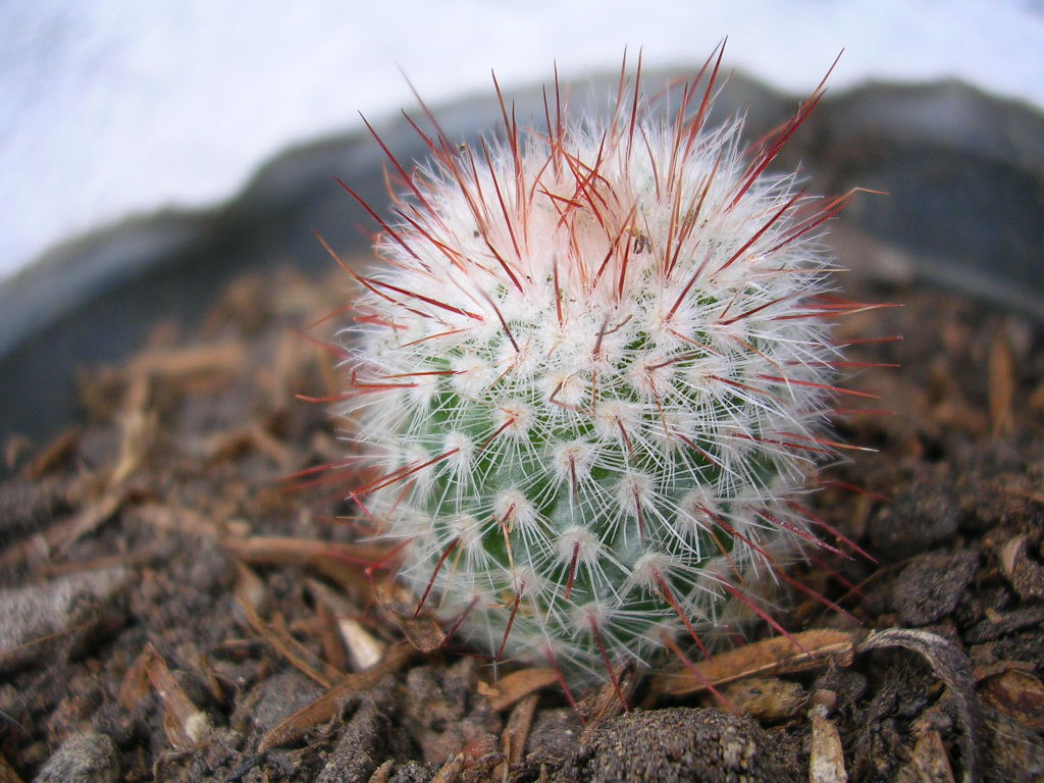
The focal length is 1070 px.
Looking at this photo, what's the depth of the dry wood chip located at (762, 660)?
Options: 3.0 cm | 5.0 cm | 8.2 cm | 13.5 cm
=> 8.2 cm
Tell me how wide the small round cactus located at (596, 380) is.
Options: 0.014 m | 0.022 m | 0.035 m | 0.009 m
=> 0.035 m
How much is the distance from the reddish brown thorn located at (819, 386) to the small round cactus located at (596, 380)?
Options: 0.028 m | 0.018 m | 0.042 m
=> 0.018 m
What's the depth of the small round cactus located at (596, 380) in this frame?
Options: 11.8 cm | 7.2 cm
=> 7.2 cm
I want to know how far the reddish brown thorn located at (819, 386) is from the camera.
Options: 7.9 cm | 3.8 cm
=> 7.9 cm
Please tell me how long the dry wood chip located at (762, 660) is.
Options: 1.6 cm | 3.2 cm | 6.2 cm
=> 1.6 cm
